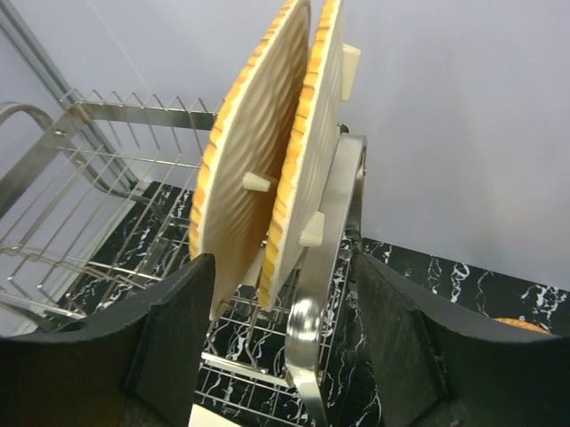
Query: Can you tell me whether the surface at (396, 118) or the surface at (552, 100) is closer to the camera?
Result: the surface at (552, 100)
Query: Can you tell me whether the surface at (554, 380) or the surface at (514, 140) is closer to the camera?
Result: the surface at (554, 380)
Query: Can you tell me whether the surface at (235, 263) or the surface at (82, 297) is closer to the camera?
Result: the surface at (235, 263)
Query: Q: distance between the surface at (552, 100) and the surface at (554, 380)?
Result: about 421 millimeters
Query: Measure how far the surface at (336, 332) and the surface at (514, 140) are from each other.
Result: about 393 millimeters
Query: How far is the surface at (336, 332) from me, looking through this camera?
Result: about 599 millimeters
